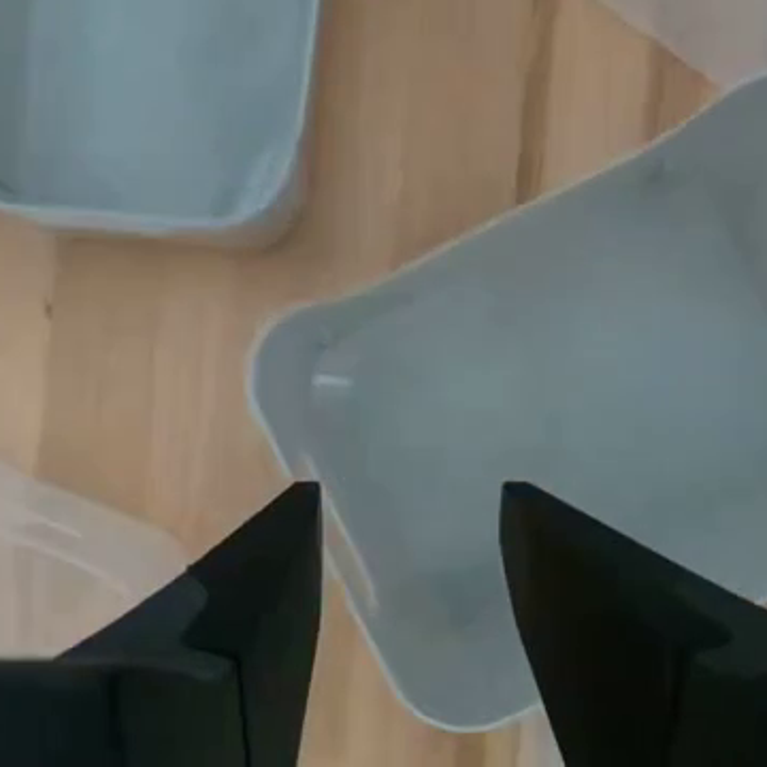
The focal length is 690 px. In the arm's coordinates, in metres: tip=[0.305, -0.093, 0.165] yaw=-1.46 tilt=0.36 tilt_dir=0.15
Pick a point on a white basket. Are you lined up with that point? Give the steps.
White basket: at (631, 354)
Where the gripper would land: (384, 444)
Gap right in the image ≈ 0.102 m
Gap up in the image ≈ 0.037 m
Image right, in the arm's axes = (cos(yaw), sin(yaw)) = (cos(-1.46), sin(-1.46)) = (0.111, -0.994)
Image up, in the arm's axes = (-sin(yaw), cos(yaw)) = (0.994, 0.111)
Move = gap right * image right + gap up * image up = 0.102 * (0.111, -0.994) + 0.037 * (0.994, 0.111) = (0.048, -0.097) m
Target = tip + move = (0.305, -0.093) + (0.048, -0.097) = (0.353, -0.190) m
Distance to move = sqrt(0.048^2 + (-0.097)^2) = 0.108 m
Lined up (within 0.02 m)? 0.108 >= 0.02, so no
